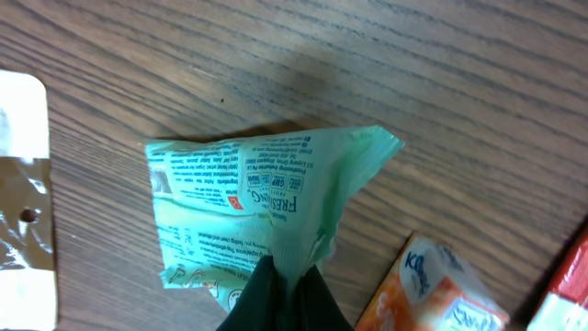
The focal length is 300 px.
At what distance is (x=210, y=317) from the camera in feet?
0.597

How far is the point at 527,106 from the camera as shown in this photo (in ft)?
0.474

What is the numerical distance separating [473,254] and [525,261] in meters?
0.029

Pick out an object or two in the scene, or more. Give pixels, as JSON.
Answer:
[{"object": "green packet", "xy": [248, 207]}]

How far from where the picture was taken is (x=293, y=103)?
0.149 m

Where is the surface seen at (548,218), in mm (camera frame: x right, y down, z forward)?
(136, 29, 157)

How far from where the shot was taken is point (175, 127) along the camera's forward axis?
0.155 metres

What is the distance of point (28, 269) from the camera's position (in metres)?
0.177

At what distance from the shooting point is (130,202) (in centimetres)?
16.7

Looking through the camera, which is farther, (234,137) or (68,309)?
(68,309)

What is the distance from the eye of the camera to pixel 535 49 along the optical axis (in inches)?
5.45

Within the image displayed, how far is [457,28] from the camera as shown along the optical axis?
0.452ft

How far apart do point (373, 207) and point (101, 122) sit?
0.152 metres

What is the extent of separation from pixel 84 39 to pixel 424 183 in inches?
7.39

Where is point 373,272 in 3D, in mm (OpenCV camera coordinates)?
(47, 62, 169)

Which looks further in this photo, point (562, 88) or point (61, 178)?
point (61, 178)

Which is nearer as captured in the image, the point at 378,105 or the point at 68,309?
the point at 378,105

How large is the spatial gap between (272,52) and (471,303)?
13.8cm
